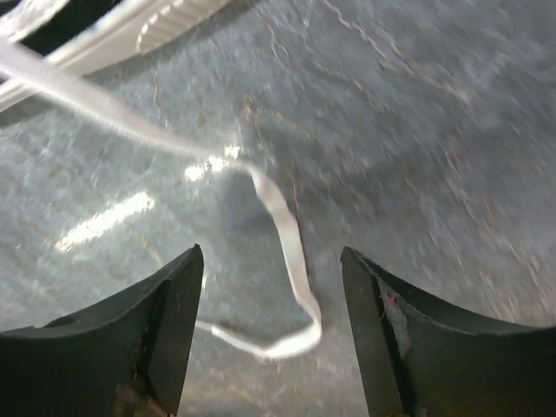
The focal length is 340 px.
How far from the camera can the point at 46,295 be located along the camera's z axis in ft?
0.710

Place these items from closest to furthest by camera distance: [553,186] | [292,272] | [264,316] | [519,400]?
[519,400], [553,186], [292,272], [264,316]

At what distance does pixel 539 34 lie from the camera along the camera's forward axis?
0.109 m

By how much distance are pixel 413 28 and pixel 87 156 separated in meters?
0.147

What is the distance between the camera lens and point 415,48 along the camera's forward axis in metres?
0.116

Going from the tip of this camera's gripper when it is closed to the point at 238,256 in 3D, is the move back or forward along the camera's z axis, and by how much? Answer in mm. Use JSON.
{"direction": "forward", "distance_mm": 26}

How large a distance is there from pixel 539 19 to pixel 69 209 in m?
0.213

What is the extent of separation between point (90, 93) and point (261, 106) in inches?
2.44

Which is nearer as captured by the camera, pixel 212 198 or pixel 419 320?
pixel 419 320

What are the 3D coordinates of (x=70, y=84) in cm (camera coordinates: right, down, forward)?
(-5.5, -3.3, 9.0)

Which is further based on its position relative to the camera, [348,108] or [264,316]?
[264,316]

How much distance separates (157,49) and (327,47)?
0.212 ft

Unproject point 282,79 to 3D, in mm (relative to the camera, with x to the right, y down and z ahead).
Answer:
(2, -49, 128)

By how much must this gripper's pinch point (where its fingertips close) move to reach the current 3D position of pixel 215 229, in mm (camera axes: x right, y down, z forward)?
(-28, -11, 19)

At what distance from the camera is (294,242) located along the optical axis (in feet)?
0.539

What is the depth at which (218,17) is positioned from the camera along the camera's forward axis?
0.121 metres

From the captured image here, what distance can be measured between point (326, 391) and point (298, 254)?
0.368ft

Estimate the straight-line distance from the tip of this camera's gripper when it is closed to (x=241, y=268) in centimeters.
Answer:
3.5

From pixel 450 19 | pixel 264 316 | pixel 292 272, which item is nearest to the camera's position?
pixel 450 19

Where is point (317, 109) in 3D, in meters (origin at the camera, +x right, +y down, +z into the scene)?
(0.016, -0.039, 0.132)

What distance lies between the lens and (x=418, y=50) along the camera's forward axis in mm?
116

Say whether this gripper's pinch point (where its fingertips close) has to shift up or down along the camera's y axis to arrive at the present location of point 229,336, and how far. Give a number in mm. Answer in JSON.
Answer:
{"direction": "down", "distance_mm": 57}

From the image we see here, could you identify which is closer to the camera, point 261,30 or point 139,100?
point 261,30

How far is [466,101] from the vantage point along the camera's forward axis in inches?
4.79

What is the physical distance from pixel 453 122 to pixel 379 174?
0.108 ft

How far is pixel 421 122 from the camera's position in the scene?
0.419ft

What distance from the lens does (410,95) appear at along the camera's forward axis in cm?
12.4
